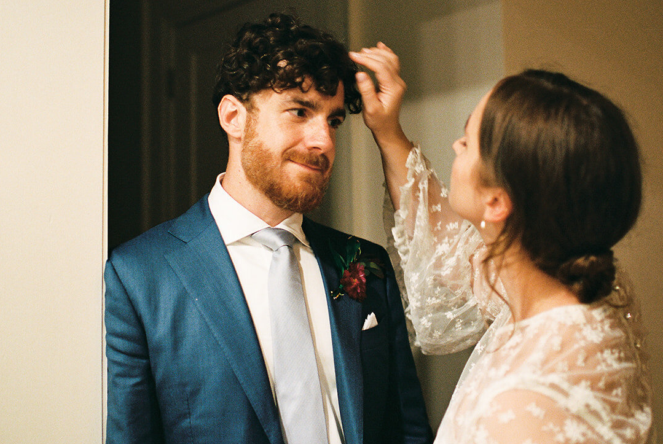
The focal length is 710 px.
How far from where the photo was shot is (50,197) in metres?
1.45

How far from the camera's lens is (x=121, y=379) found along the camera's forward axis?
1.40 metres

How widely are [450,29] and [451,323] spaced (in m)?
0.58

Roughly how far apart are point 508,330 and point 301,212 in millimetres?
454

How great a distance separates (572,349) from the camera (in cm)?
128

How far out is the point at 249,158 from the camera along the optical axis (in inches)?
54.0

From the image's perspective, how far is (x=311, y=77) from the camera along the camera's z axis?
4.46 feet

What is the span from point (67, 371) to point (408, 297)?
0.70m

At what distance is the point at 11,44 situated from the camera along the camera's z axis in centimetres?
144

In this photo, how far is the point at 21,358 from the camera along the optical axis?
1457mm

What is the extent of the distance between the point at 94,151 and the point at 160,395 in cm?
50

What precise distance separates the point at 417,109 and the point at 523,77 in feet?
0.69

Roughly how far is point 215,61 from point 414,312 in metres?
0.63

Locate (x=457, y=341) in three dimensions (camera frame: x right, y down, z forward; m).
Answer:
(0.25, 0.24, 1.41)

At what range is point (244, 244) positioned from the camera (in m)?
1.38

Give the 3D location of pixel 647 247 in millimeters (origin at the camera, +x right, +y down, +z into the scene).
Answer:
(618, 49, 1379)

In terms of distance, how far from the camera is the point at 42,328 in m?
1.46

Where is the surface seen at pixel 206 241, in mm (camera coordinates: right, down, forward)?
(-239, 37, 1379)
